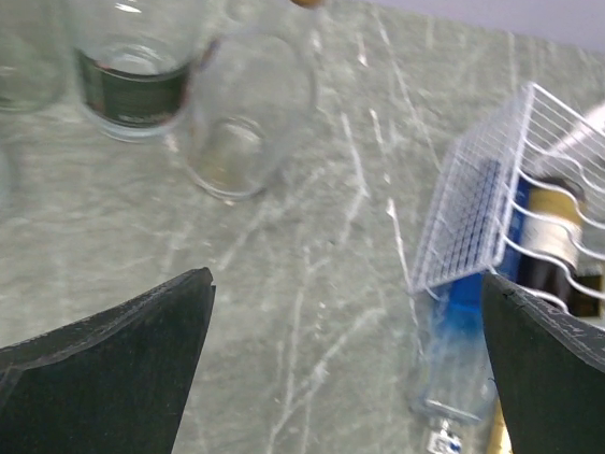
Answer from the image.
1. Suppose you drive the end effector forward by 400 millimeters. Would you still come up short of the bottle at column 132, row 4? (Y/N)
N
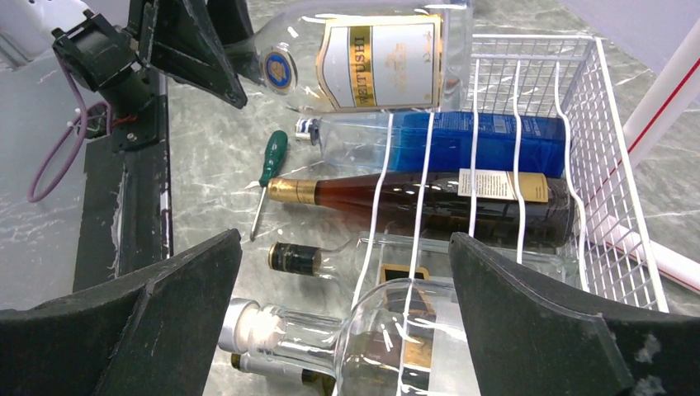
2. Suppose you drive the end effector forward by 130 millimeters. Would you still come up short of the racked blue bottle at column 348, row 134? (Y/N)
Y
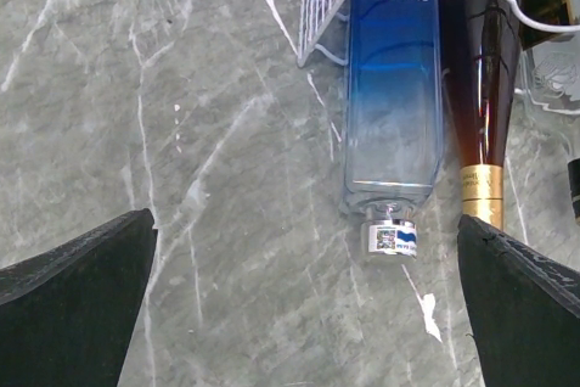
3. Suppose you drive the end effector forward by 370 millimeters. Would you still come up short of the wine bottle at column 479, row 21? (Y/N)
N
